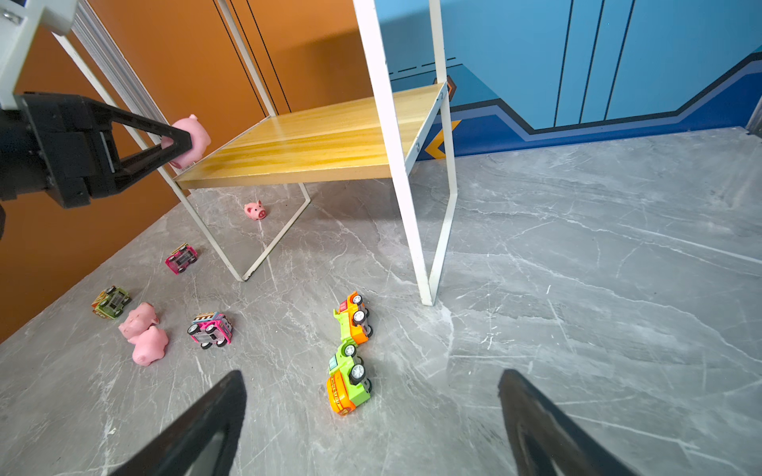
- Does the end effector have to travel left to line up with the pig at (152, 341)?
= Yep
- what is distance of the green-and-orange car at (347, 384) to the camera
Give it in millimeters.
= 228
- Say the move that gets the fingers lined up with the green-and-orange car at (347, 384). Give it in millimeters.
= 18 left and 126 down
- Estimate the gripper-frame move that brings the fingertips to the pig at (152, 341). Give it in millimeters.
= 270 left, 178 down and 180 forward
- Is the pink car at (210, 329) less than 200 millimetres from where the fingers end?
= Nope
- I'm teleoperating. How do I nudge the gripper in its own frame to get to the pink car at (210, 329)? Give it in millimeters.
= 184 left, 150 down and 169 forward
